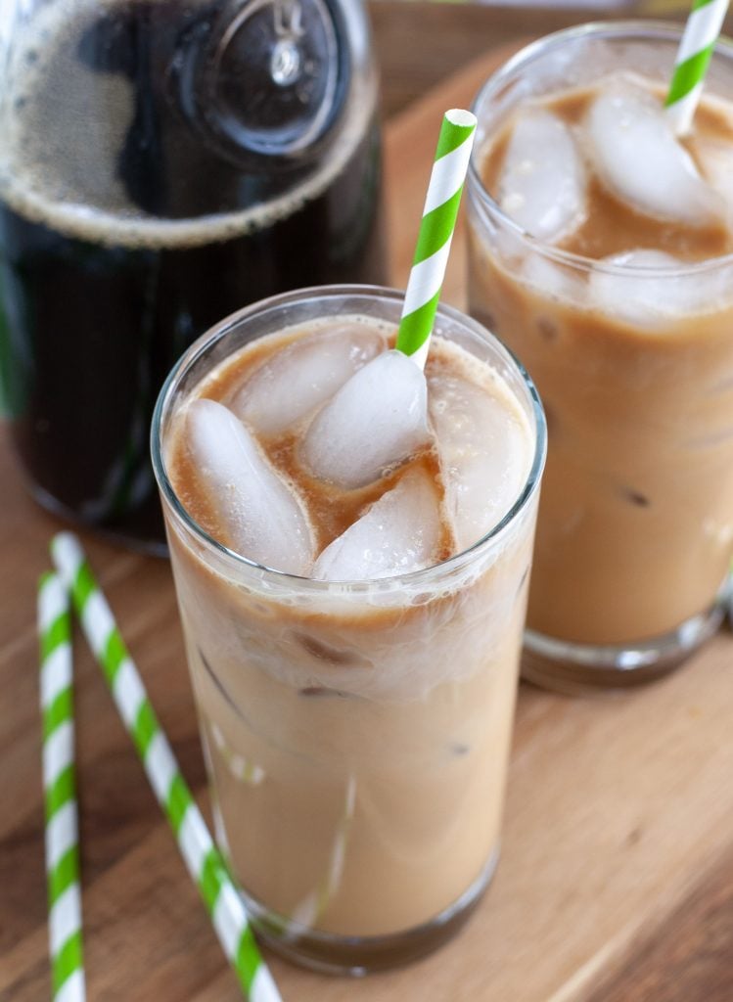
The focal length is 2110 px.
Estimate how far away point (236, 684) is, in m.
0.399
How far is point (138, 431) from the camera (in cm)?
50.1
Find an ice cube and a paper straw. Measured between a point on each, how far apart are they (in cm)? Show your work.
Ice cube: pixel (479, 454), depth: about 39.4 cm
Paper straw: pixel (435, 233), depth: about 37.8 cm
Difference in the image plane: about 4.0 cm
Depth difference = 39.4 - 37.8 = 1.6 cm
Distance = sqrt(difference in the image plane^2 + depth difference^2) = sqrt(4.0^2 + 1.6^2) = 4.3 cm
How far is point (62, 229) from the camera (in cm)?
47.2
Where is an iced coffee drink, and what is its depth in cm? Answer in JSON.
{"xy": [354, 608], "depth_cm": 36.6}
